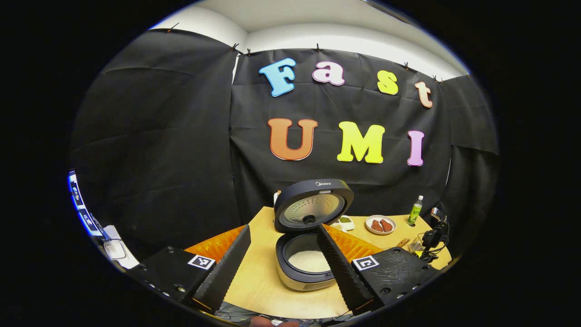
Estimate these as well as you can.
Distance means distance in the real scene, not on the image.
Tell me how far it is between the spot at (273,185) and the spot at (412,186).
102.9 centimetres.
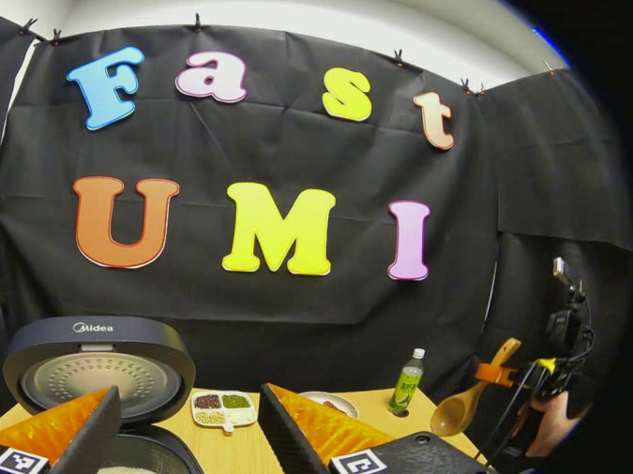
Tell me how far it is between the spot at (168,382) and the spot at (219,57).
105.0 centimetres.
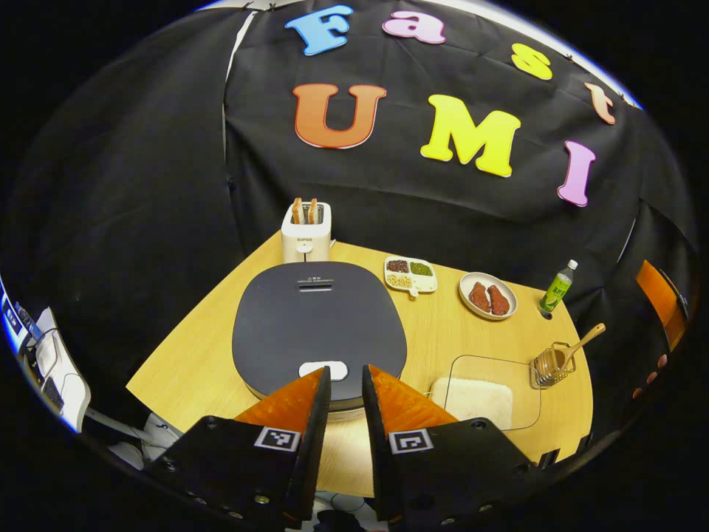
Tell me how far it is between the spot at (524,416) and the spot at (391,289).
49.1 centimetres.
